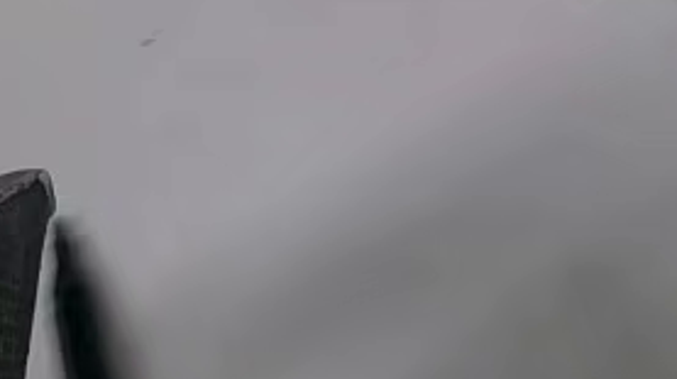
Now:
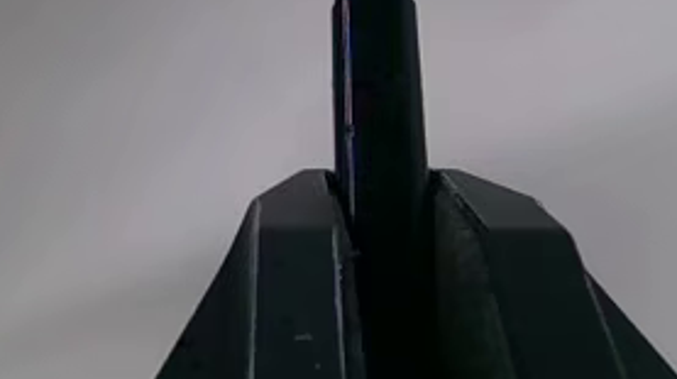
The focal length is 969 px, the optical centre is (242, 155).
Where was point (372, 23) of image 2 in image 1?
moved
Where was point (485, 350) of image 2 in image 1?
on the gripper
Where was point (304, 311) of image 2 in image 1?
on the gripper
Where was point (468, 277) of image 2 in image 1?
on the gripper
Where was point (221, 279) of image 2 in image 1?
on the gripper
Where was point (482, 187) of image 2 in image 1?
on the gripper
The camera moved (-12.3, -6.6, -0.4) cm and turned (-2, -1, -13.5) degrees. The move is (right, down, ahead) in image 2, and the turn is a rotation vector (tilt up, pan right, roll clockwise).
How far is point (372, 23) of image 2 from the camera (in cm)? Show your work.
Match in image 1: it moved, so can't triangulate
Depth by eye ≈ 9.9 cm
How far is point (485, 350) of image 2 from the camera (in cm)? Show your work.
Match in image 1: it moves with the camera, so can't triangulate
Depth by eye ≈ 6.8 cm
